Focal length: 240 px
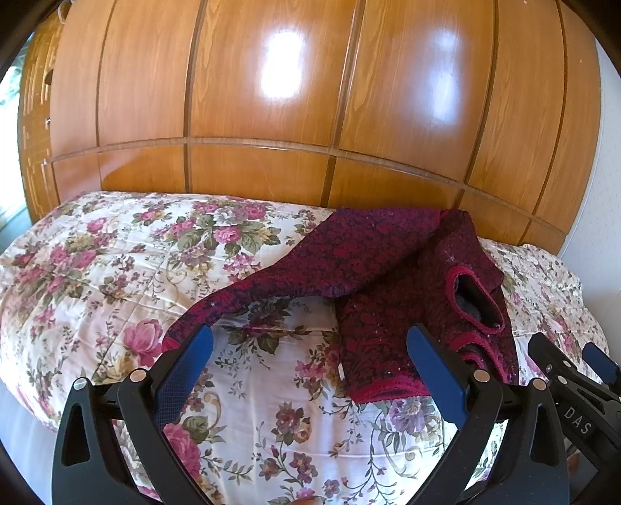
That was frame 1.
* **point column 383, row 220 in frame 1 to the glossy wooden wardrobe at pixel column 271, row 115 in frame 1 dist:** 367mm
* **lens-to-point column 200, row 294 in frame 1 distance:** 312mm
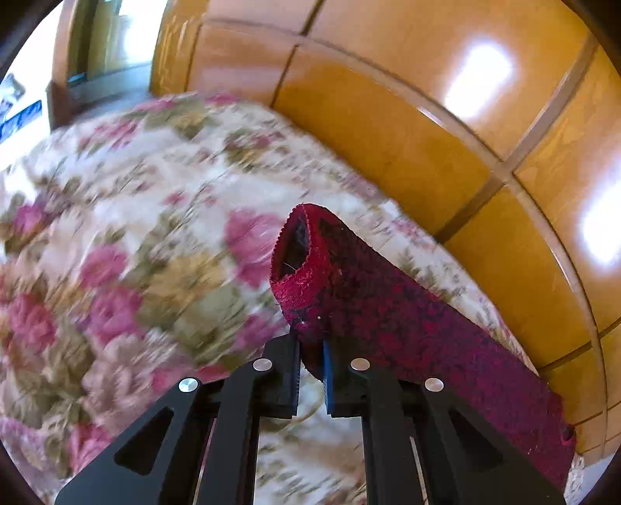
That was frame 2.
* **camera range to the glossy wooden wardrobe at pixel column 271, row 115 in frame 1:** 507mm
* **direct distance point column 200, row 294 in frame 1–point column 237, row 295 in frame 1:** 114mm
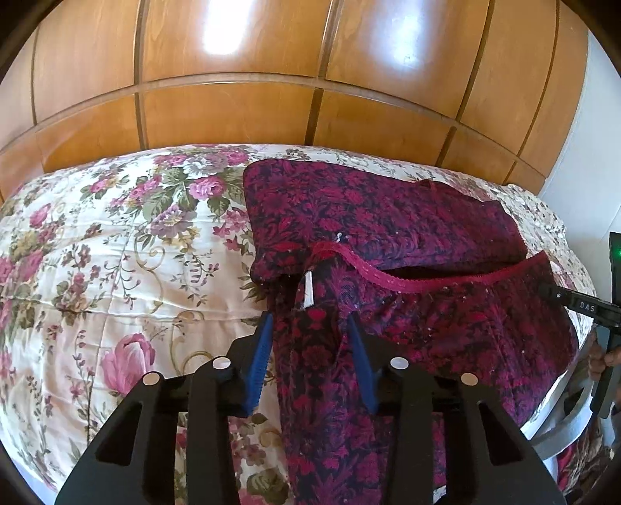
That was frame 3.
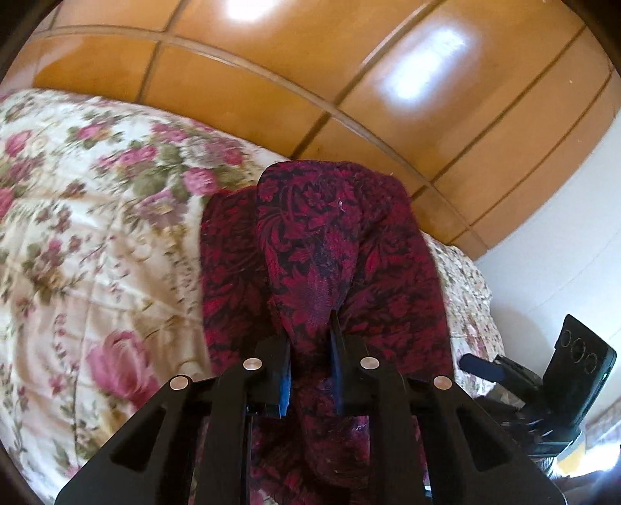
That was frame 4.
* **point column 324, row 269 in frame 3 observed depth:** 152mm
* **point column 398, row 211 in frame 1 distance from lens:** 497mm
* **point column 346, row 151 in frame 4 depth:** 548mm
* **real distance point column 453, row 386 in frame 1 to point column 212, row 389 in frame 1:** 219mm
